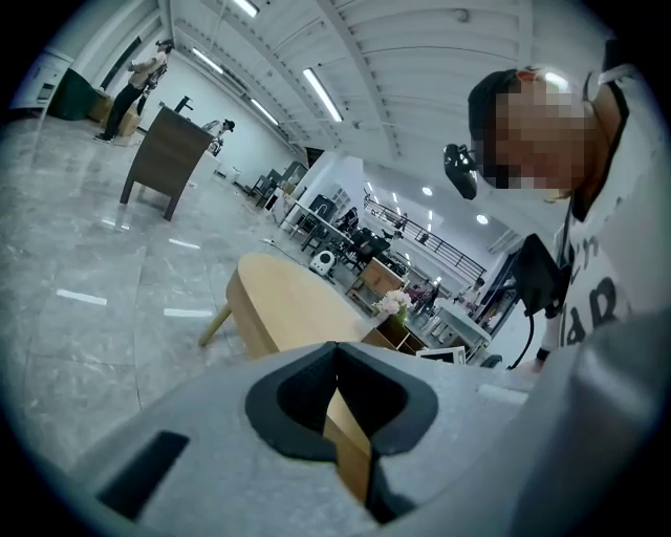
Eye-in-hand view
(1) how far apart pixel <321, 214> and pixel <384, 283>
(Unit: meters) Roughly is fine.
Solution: Approx. 2.53 meters
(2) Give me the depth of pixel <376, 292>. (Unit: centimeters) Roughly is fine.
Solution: Approx. 233 centimeters
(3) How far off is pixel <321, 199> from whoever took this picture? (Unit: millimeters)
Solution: Approx. 3972 millimeters
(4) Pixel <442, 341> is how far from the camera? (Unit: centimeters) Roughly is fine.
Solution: Approx. 331 centimeters
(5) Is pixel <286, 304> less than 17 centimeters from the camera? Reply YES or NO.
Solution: NO
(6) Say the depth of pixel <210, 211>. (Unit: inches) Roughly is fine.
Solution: Approx. 66 inches
